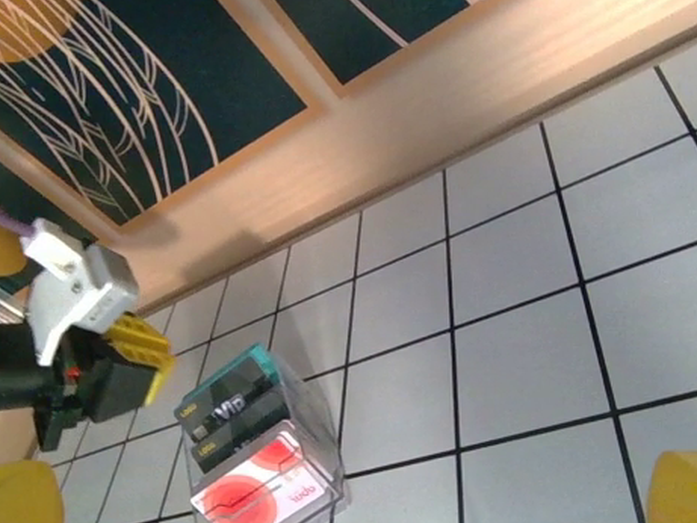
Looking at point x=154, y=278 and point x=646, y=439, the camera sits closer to point x=646, y=439.
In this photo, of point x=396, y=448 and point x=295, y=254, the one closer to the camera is point x=396, y=448.
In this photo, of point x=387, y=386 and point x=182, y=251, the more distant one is point x=182, y=251.
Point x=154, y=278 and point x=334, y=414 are 43 cm apart.
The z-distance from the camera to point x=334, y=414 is 48 cm.
